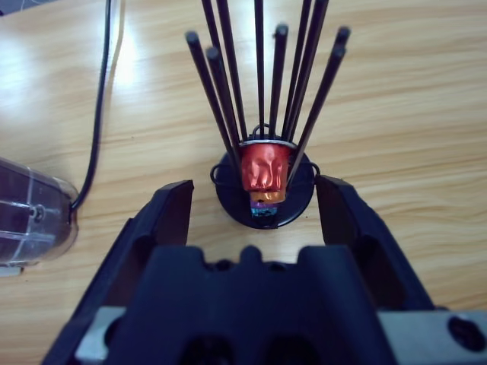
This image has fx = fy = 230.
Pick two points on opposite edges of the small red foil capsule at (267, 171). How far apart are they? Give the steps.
Physical size ≈ 2.7 cm
Opposite edges: (242, 171), (287, 171)
Size in the image = 287 − 242 = 45 px
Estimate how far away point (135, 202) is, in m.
0.260
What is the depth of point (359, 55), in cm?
29.6
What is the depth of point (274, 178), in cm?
12.9
